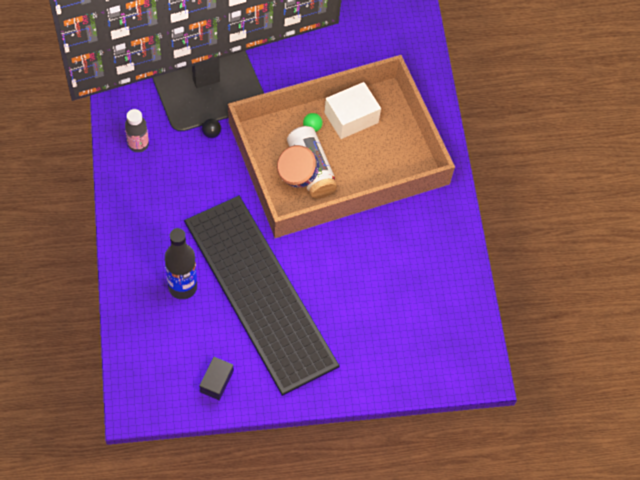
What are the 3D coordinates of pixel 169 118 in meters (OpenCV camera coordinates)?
(-0.327, -0.264, 2.755)

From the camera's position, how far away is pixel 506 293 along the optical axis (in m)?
3.30

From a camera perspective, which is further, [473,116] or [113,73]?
[473,116]

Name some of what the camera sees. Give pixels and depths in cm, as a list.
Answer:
- bottle [136, 131]: 265.1 cm
- can [298, 166]: 262.5 cm

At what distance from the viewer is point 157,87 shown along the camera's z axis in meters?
2.79

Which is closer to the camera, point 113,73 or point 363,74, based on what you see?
point 113,73

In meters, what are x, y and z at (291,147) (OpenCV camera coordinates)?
(-0.059, -0.192, 2.639)

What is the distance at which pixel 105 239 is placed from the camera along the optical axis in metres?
2.63

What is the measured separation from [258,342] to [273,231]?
24.9 centimetres

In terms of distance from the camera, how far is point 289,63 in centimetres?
284.8

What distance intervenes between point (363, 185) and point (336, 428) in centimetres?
70.4

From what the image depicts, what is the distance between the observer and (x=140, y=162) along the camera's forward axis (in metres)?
2.71

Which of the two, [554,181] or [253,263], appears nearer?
[253,263]

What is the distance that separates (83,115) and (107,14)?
107.0cm

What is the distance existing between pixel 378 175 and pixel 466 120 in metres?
0.88

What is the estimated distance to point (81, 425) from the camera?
308.0cm

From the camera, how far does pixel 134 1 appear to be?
2432 millimetres

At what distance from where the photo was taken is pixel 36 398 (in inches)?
122.22
